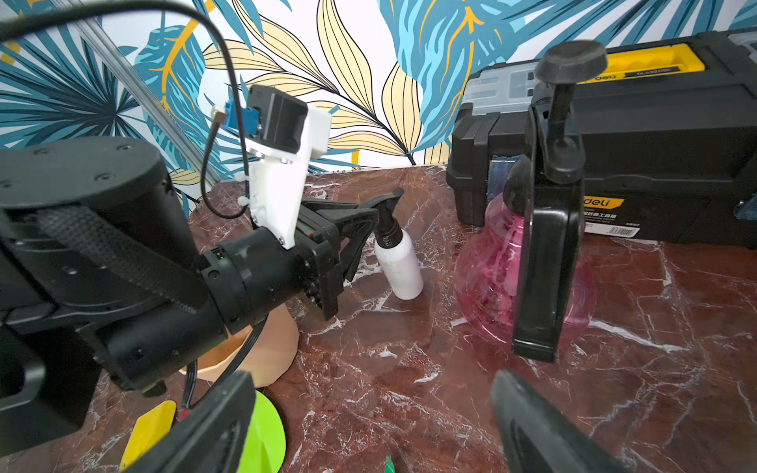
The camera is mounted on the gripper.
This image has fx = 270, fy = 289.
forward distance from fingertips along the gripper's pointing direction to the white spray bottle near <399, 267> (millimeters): 220
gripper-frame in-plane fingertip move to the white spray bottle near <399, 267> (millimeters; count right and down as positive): 32, 98
